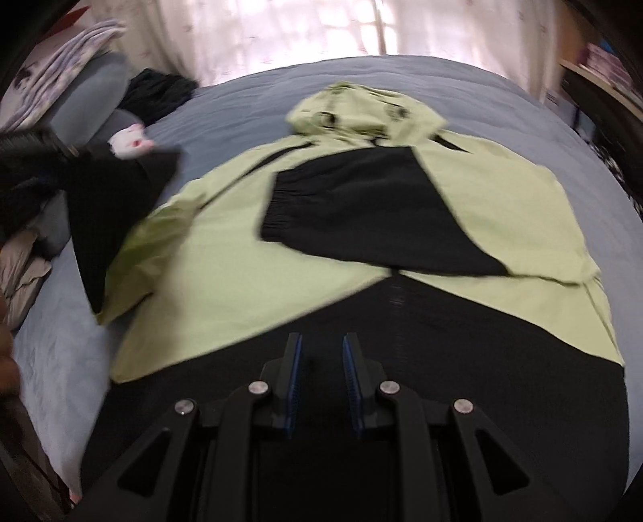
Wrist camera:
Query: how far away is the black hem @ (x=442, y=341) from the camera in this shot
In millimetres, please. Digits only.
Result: 163
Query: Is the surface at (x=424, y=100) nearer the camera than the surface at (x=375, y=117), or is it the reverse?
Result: surface at (x=375, y=117)
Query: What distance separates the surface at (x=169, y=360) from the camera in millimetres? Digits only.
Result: 181
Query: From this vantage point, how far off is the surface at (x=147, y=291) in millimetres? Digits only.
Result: 228
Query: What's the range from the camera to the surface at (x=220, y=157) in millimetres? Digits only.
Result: 385
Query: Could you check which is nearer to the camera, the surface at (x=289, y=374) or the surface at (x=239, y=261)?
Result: surface at (x=289, y=374)
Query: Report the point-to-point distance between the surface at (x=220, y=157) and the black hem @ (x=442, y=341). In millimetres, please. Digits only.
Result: 443
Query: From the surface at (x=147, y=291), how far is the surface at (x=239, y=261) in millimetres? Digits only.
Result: 121
